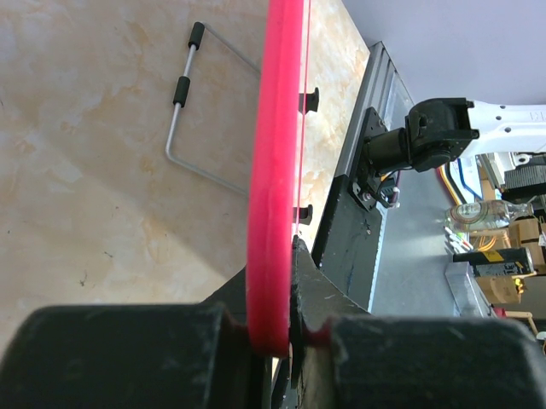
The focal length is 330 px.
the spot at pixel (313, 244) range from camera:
15.8 inches
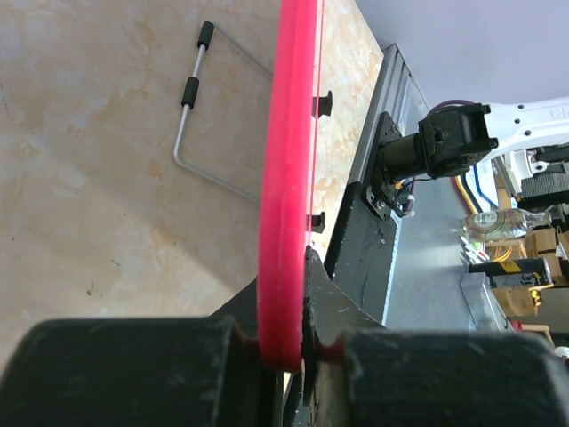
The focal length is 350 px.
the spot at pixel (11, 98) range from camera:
7.8 inches
